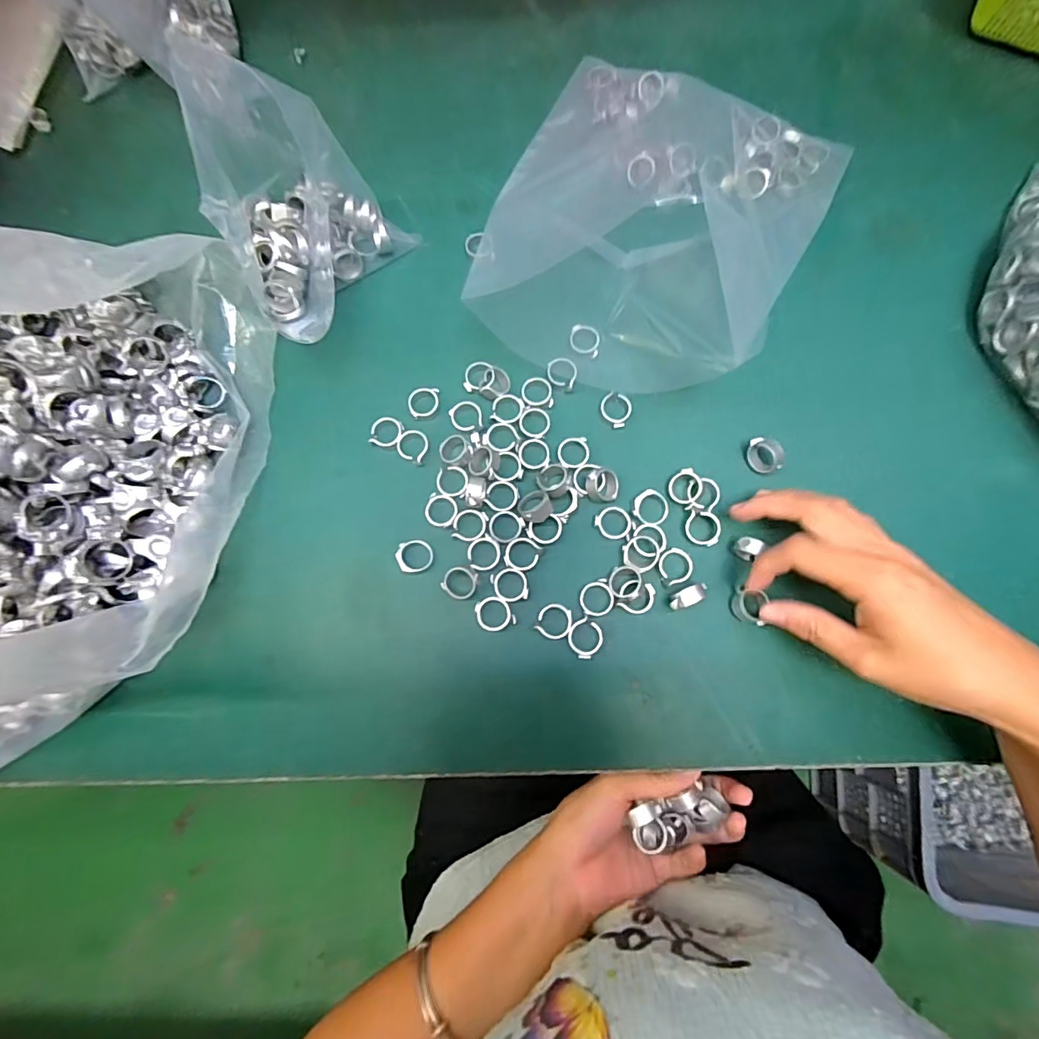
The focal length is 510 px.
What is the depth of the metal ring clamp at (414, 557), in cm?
32.6
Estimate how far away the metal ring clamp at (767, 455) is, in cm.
33.3
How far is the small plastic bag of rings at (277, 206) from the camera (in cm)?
33.9
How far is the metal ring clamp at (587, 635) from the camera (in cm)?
31.0
